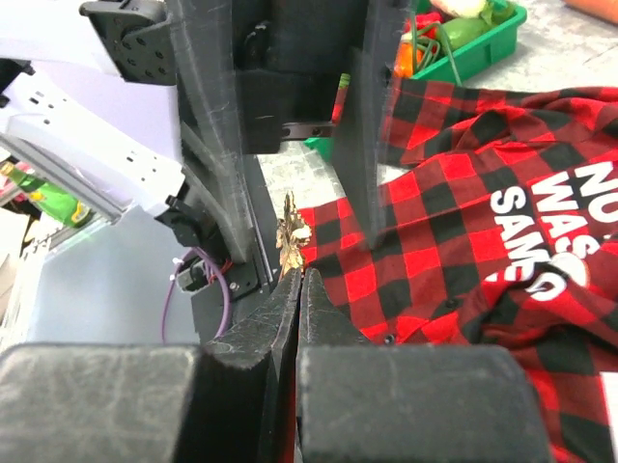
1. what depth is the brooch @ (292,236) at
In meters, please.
0.152 m
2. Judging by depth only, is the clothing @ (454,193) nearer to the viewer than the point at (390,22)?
no
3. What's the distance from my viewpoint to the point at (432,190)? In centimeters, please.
49.6 cm
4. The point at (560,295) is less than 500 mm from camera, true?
yes
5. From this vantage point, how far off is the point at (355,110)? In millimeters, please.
191 mm
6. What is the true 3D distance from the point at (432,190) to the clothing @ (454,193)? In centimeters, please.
3.0 cm
